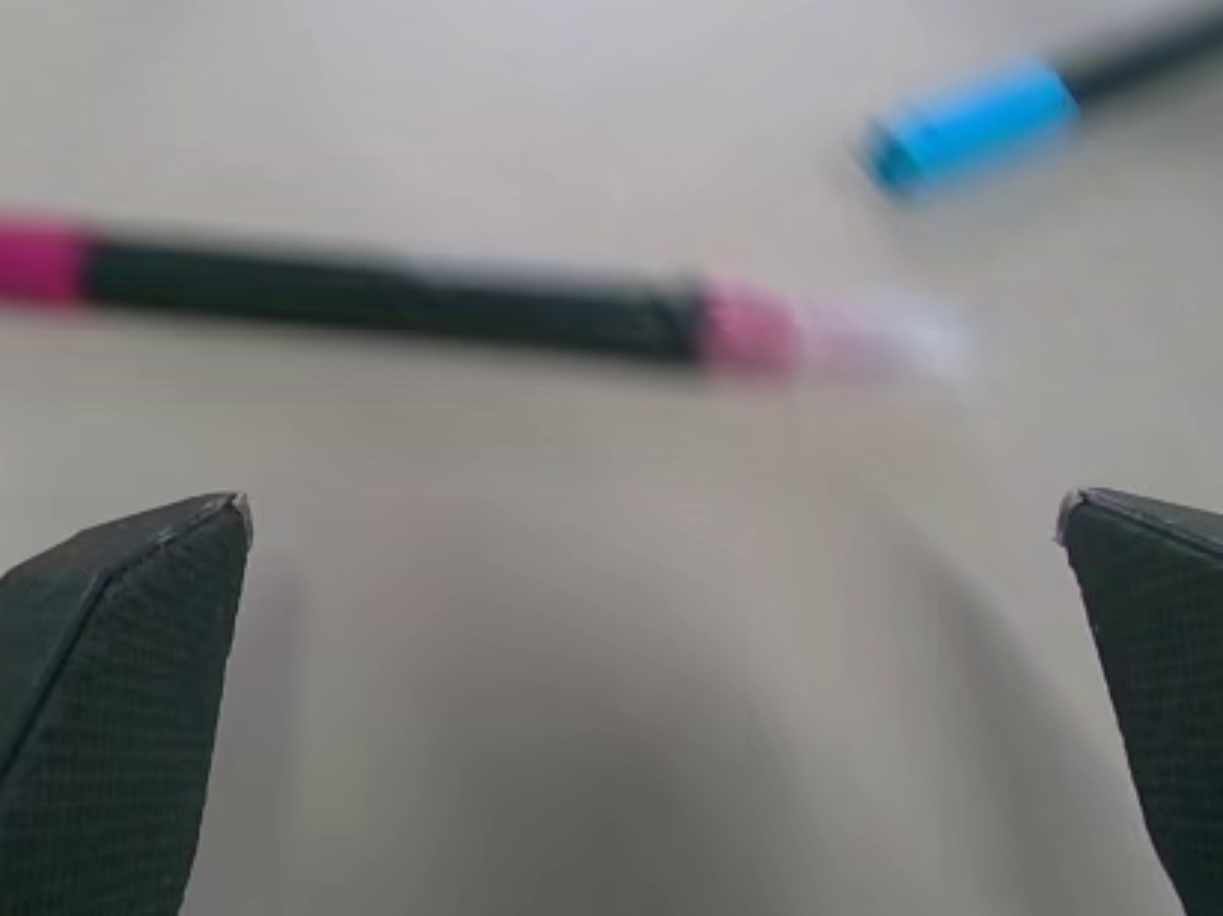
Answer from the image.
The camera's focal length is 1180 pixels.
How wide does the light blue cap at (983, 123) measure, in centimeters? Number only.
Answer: 1.1
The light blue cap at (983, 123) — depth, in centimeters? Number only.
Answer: 17.4
